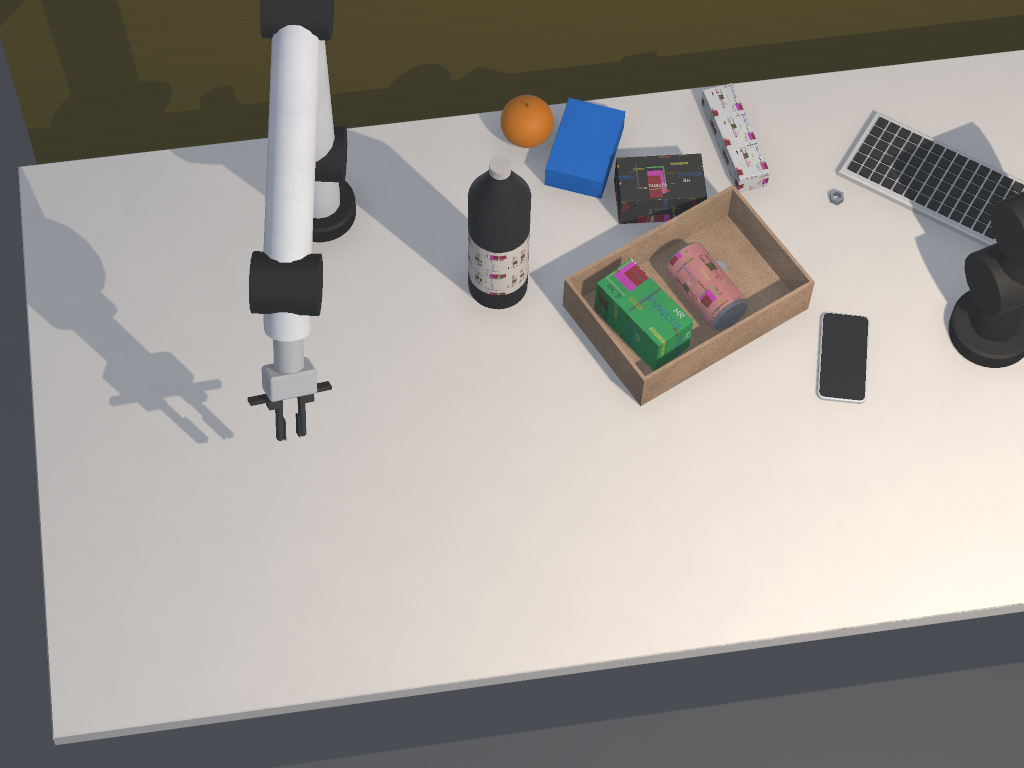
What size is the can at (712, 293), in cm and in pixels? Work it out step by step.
Actual size ≈ 13.4 cm
Opposite edges: (677, 250), (735, 321)
Size in the image = √((735 - 677)² + (321 - 250)²) = 92 px
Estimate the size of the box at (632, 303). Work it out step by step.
Actual size ≈ 15.4 cm
Opposite edges: (606, 276), (680, 353)
Size in the image = √((680 - 606)² + (353 - 276)²) = 107 px
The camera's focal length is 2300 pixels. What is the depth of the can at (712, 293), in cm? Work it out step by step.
Depth = focal length · actual size / size in the image = 2300 · 13.4 / 92 = 335.0 cm
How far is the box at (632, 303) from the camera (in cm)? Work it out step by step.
Depth = focal length · actual size / size in the image = 2300 · 15.4 / 107 = 331.0 cm
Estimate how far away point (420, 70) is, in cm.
377.4
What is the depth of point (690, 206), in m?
3.408
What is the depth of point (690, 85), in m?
3.927
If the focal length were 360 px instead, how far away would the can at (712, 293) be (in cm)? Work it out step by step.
Depth = focal length · actual size / size in the image = 360 · 13.4 / 92 = 52.4 cm
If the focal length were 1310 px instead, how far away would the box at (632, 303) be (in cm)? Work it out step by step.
Depth = focal length · actual size / size in the image = 1310 · 15.4 / 107 = 188.5 cm
